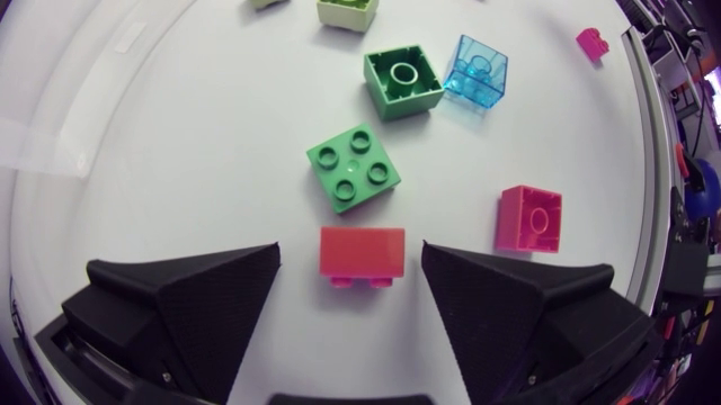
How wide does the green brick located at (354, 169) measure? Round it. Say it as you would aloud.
Three centimetres
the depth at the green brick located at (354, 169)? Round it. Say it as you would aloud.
Eleven centimetres
